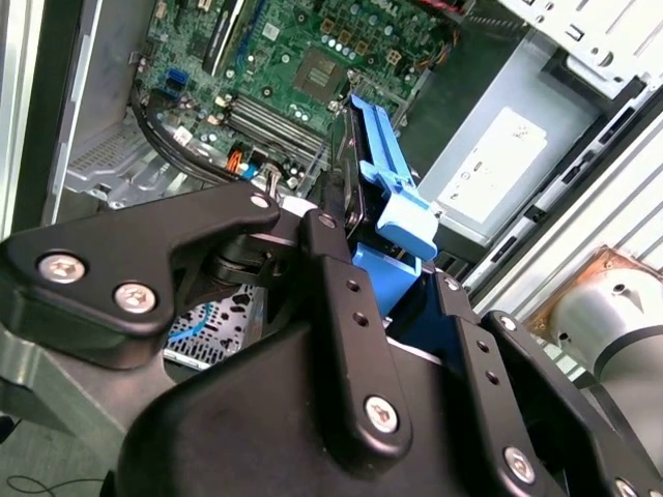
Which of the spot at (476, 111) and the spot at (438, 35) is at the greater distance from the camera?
the spot at (438, 35)
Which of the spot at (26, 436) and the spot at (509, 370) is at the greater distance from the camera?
the spot at (26, 436)
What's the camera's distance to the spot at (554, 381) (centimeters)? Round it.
10 cm
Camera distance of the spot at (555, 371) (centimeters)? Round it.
11 cm
